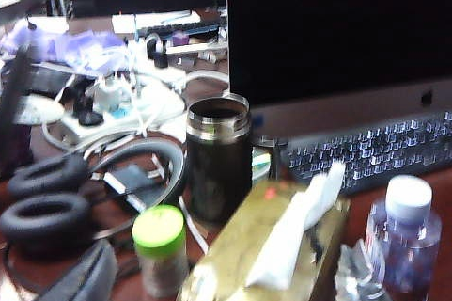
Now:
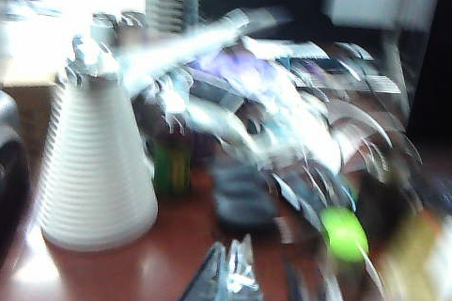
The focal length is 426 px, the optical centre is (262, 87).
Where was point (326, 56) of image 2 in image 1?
[197, 21]
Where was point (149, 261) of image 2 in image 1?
out of view
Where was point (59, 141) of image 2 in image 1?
out of view
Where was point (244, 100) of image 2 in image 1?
[79, 77]
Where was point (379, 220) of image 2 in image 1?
[211, 185]
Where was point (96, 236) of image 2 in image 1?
out of view
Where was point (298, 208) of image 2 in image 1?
[122, 191]
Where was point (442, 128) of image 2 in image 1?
[273, 65]
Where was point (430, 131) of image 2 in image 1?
[261, 70]
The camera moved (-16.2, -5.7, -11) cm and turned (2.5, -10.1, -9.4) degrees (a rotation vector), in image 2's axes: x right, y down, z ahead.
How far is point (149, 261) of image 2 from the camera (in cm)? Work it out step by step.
In image 1: out of view, so can't triangulate
Depth: about 59.5 cm
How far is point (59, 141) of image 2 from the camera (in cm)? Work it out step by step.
In image 1: out of view, so can't triangulate
Depth: about 58.1 cm
